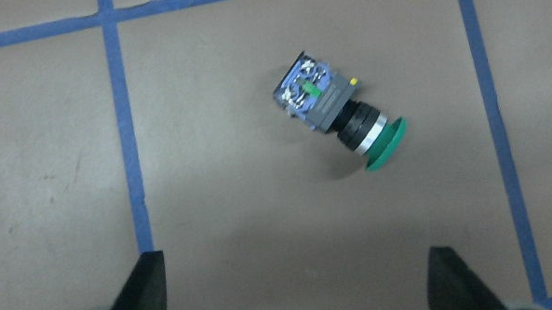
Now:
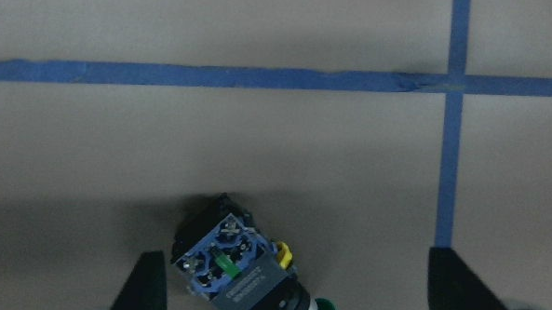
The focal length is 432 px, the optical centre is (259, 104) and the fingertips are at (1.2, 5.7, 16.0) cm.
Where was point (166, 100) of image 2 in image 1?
[247, 5]
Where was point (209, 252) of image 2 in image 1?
[297, 82]
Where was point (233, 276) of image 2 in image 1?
[317, 95]
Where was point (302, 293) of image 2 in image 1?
[371, 109]
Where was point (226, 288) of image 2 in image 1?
[314, 104]
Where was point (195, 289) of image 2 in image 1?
[293, 113]
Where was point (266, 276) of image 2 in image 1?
[340, 89]
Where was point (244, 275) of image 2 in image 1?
[325, 93]
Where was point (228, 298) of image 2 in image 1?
[317, 111]
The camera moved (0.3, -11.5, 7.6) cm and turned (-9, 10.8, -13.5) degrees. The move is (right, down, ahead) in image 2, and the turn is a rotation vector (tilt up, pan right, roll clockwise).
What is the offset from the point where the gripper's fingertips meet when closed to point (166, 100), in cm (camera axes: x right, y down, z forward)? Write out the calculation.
Same point in image 1: (247, 5)
Lens distortion: small
With the camera's turn undone = (247, 5) rotated by (9, -10.8, 13.5) degrees = (196, -82)
Disparity in y = -82 - 100 = -182 px
Pixels from centre = -82 - 104 = -186 px
Depth = (focal length · move down - pixels from centre · move ahead) / disparity = (432 · (-11.5) - (-186) · 7.6) / (-182) = (-4968 - (-1413.6)) / (-182) = -3554.4 / (-182) = 19.5 cm
Right of the camera = (x - centre x) · depth / focal length = (166 - 259) · 19.5 / 432 = -4.2 cm
Down from the camera = (y - centre y) · depth / focal length = (100 - 104) · 19.5 / 432 = -0.2 cm
Offset = (right, down, depth) - fingertips = (-4.2, -0.2, 19.5) - (1.2, 5.7, 16.0) = (-5.4, -5.9, 3.5) cm
Between the fingers? no
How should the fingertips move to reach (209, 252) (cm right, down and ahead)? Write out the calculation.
Same point in image 1: (297, 82)
Lens distortion: small
With the camera's turn undone = (297, 82) rotated by (9, -10.8, 13.5) degrees = (228, 13)
Disparity in y = 13 - 252 = -239 px
Pixels from centre = 13 - 104 = -91 px
Depth = (focal length · move down - pixels from centre · move ahead) / disparity = (432 · (-11.5) - (-91) · 7.6) / (-239) = (-4968 - (-691.6)) / (-239) = -4276.4 / (-239) = 17.9 cm
Right of the camera = (x - centre x) · depth / focal length = (209 - 259) · 17.9 / 432 = -2.1 cm
Down from the camera = (y - centre y) · depth / focal length = (252 - 104) · 17.9 / 432 = 6.1 cm
Offset = (right, down, depth) - fingertips = (-2.1, 6.1, 17.9) - (1.2, 5.7, 16.0) = (-3.3, 0.4, 1.9) cm
Between the fingers? no
